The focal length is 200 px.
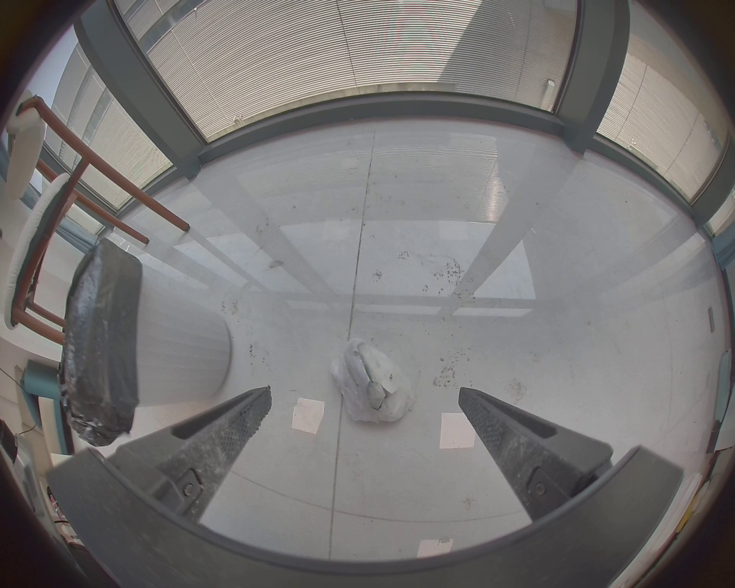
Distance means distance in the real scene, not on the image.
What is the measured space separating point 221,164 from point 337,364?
845 millimetres

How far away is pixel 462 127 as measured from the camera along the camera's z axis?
1.348ft

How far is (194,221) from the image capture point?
46.9cm

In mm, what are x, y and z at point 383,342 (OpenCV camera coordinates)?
(24, 68, 271)

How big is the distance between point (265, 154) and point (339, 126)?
0.821 ft

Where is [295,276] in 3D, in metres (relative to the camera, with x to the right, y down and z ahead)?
(-0.124, -0.029, 0.330)

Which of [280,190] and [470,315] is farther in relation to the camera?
[280,190]

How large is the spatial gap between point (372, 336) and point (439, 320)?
98 millimetres

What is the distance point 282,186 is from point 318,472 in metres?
0.577

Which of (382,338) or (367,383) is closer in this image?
(367,383)

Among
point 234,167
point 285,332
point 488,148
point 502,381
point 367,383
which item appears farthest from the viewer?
point 234,167

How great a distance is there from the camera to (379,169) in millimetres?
388

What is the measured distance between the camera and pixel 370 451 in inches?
8.79

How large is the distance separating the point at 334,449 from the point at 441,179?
0.506 metres

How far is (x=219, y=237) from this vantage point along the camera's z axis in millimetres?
411

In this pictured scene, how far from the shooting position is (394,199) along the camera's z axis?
0.351 m

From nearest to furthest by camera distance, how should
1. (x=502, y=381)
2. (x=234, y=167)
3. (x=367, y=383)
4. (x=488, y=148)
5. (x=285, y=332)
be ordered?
(x=367, y=383), (x=502, y=381), (x=285, y=332), (x=488, y=148), (x=234, y=167)

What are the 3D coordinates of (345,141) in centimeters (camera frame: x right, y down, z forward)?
(-5.7, -40.9, 44.9)

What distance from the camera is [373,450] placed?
0.734 ft

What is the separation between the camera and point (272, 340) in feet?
0.984

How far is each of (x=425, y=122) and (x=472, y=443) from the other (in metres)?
0.726

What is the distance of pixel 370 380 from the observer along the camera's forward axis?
0.167 m

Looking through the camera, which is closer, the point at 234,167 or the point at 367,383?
the point at 367,383
